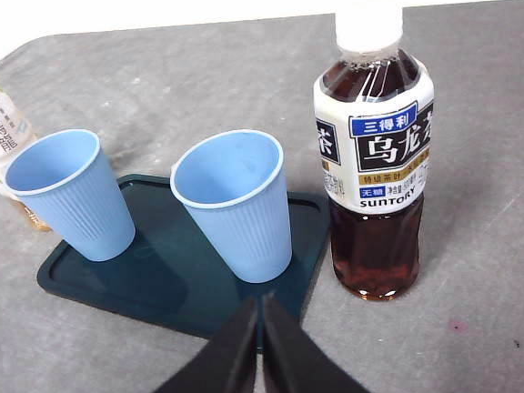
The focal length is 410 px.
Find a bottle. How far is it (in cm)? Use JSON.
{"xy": [374, 96], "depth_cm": 19.7}
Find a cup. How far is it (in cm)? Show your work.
Pixel: (91, 208)
Edge pixels: (42, 139), (94, 260)
Size in the image = sqrt((94 - 42)^2 + (260 - 139)^2) = 132 px
Actual size: about 11.9 cm
Distance = focal length * actual size / size in the image = 410 * 11.9 / 132 = 37.0 cm
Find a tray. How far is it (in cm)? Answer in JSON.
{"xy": [170, 281], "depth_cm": 36.4}
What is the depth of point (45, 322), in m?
0.37
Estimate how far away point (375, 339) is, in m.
0.29
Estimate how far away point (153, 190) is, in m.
0.46
